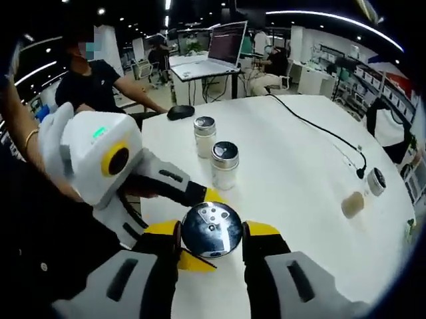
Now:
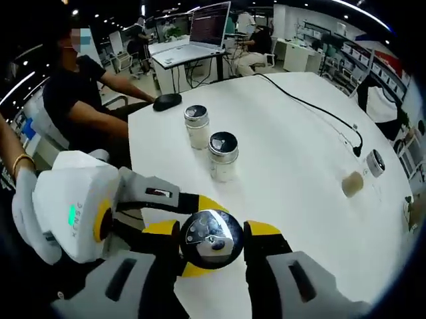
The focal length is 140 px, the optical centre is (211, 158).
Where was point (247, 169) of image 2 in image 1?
[249, 181]
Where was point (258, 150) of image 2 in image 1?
[262, 164]
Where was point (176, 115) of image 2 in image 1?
[187, 125]
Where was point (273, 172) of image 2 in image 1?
[274, 185]
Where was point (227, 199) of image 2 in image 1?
hidden
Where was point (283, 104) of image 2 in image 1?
[290, 124]
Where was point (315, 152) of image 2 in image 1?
[318, 170]
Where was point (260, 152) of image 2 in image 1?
[263, 166]
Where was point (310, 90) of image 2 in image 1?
[318, 112]
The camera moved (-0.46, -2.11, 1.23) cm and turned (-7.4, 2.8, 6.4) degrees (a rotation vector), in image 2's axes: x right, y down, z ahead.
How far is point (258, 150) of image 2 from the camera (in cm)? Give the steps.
Same point in image 1: (262, 164)
Lens distortion: small
Corrected for the turn = (262, 164) rotated by (7.4, -2.8, -6.4) degrees = (254, 141)
Disparity in y = 141 − 150 = -9 px, too small to triangulate
Estimated depth ≈ 30.5 cm
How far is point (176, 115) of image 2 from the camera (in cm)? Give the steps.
Same point in image 1: (187, 125)
Lens distortion: small
Corrected for the turn = (187, 125) rotated by (7.4, -2.8, -6.4) degrees = (174, 108)
Disparity in y = 108 − 115 = -7 px, too small to triangulate
Estimated depth ≈ 41.3 cm
